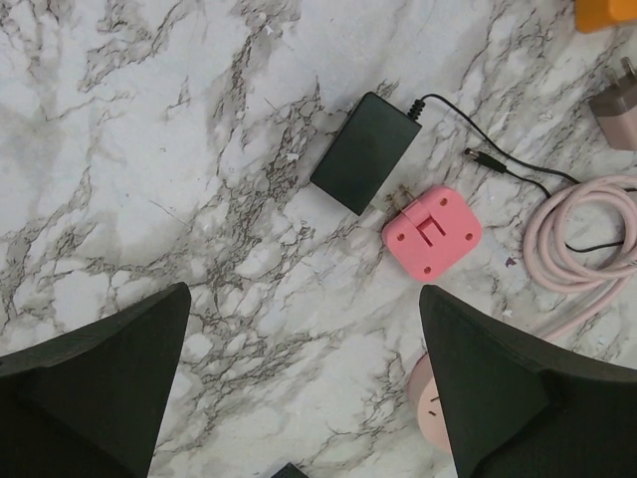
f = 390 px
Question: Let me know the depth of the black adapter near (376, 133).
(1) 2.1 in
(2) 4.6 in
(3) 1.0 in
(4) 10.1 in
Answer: (4)

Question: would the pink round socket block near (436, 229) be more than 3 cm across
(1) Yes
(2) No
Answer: (1)

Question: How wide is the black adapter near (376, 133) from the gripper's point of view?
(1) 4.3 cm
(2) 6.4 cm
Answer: (1)

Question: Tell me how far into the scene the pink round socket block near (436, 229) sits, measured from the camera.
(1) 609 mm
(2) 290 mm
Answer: (2)

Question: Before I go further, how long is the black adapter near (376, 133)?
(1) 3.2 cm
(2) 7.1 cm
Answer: (2)

